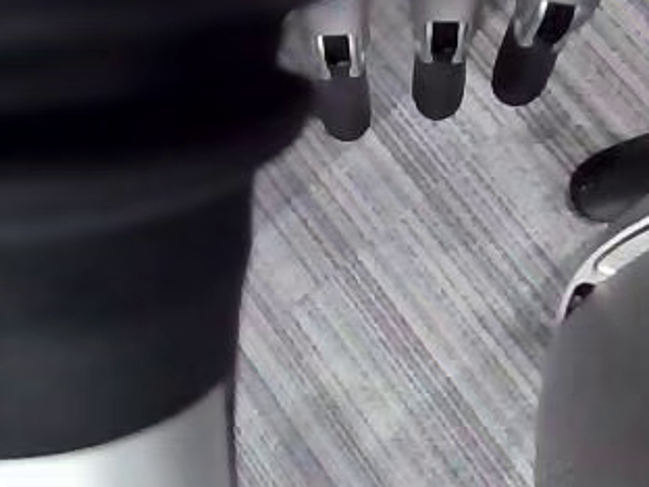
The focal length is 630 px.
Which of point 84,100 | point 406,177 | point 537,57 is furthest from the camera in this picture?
point 406,177

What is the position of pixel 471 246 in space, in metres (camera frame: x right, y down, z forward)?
(0.153, 0.003, 0.656)

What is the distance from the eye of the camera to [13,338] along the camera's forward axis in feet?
0.200

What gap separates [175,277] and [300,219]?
0.669m

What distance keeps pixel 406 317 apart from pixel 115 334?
2.081 ft

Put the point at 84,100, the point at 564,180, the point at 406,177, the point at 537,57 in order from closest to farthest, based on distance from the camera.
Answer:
the point at 84,100 → the point at 537,57 → the point at 564,180 → the point at 406,177

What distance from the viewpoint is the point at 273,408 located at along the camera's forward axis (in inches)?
29.59

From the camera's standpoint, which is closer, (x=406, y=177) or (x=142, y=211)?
(x=142, y=211)

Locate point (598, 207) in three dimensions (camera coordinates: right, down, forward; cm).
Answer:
(25.9, -3.5, 58.7)

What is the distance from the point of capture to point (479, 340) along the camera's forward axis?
65.5 cm

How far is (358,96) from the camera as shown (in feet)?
0.597

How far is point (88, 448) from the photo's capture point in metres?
0.068

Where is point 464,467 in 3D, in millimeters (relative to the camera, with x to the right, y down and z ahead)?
(149, 239, 665)

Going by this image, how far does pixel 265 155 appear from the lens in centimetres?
6.1

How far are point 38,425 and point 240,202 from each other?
31mm

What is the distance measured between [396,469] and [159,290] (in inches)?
26.95

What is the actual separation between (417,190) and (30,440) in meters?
0.628

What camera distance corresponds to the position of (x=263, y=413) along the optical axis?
75.7 cm

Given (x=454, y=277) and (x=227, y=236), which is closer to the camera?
(x=227, y=236)

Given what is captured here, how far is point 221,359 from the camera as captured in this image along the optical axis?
0.073m

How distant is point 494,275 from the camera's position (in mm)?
648

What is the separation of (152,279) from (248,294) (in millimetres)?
706

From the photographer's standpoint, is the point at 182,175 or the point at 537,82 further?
the point at 537,82
